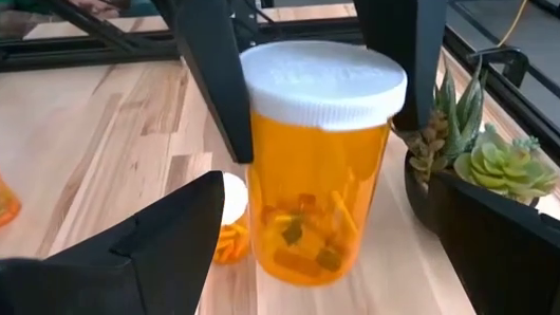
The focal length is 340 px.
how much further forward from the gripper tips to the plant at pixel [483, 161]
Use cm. I'd say 13.7 centimetres.
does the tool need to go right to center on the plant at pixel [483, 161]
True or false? True
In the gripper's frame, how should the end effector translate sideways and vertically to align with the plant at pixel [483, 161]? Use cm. Shift 12.8 centimetres right and 6.1 centimetres down.
